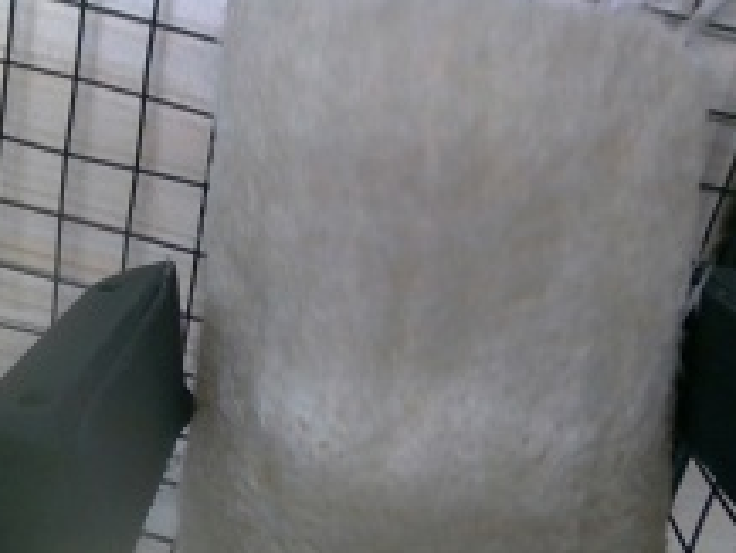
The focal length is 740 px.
Question: How far is the point at (449, 235) to the point at (734, 402)?
(A) 4.2 centimetres
(B) 7.7 centimetres
(C) 2.3 centimetres
(D) 13.9 centimetres
Answer: A

Question: How far does the white furry roll at (442, 249) lie from the point of view of this shot?
(A) 1.9 centimetres
(B) 6.5 centimetres
(C) 3.5 centimetres
Answer: B

Question: What is the direct line distance between the point at (391, 469) and the white furry roll at (442, 249)?
Answer: 2.0 centimetres

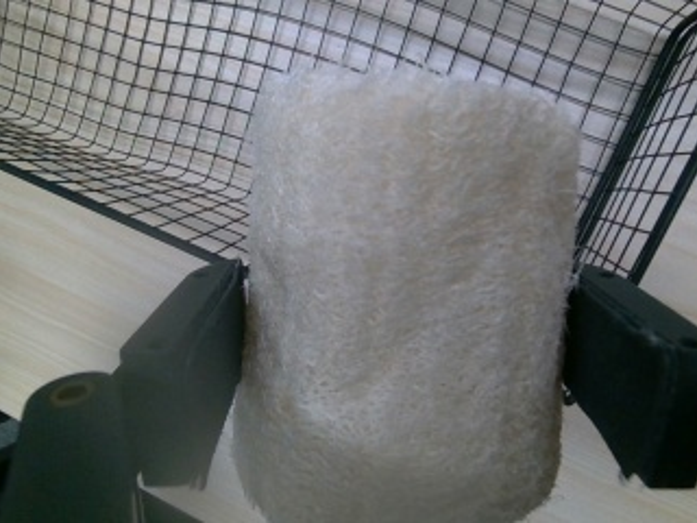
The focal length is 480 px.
Question: How far is the point at (414, 354) to the basket at (112, 131)?
(A) 60.1 centimetres
(B) 40.3 centimetres
(C) 27.0 centimetres
Answer: C

Question: How far does the basket at (112, 131) lie from the point of view of this shot?
(A) 15.2 centimetres
(B) 27.6 centimetres
Answer: B

Question: What is the direct line distance between the point at (552, 27) and the point at (301, 245)?
(A) 39.3 centimetres
(B) 4.7 centimetres
(C) 19.3 centimetres
(D) 9.5 centimetres
Answer: C

